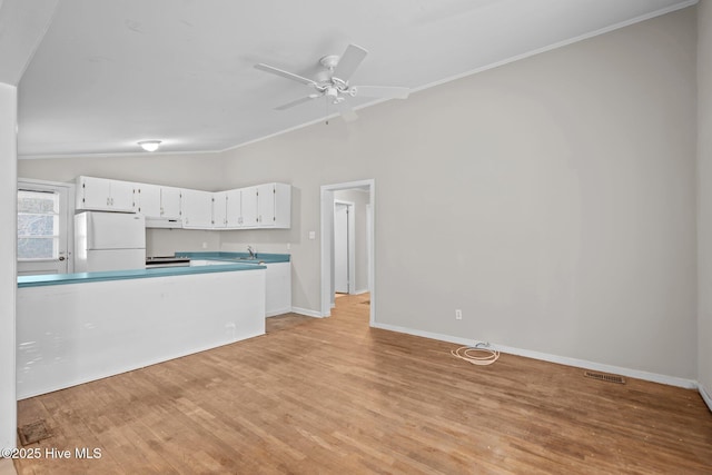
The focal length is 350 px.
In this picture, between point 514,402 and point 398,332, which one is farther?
point 398,332

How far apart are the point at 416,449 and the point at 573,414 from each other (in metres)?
1.24

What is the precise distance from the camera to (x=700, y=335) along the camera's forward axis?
273 centimetres

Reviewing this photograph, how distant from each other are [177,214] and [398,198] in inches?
166

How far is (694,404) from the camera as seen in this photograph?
8.39 ft

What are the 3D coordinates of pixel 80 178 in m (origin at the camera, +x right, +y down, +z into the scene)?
(-4.20, -0.90, 5.29)

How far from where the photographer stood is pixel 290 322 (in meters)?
5.15

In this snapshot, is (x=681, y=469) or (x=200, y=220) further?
(x=200, y=220)

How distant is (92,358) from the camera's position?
9.99ft

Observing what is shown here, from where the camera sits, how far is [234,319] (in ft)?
13.6

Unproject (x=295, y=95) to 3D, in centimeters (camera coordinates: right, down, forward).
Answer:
(-73, -171, 418)

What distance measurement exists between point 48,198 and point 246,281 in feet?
12.0

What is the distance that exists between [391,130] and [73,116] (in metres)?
3.75

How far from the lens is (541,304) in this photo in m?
3.50

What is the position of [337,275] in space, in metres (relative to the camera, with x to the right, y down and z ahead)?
(-0.40, 0.82, 7.54)

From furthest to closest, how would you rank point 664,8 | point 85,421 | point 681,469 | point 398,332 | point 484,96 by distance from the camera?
point 398,332
point 484,96
point 664,8
point 85,421
point 681,469

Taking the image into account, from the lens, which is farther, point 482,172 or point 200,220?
point 200,220

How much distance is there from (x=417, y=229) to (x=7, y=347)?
3751mm

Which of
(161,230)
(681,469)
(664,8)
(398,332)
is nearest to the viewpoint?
(681,469)

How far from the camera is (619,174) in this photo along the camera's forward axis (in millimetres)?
3115

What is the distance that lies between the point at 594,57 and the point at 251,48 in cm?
313

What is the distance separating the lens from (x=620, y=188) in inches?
122

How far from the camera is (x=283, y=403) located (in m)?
2.61
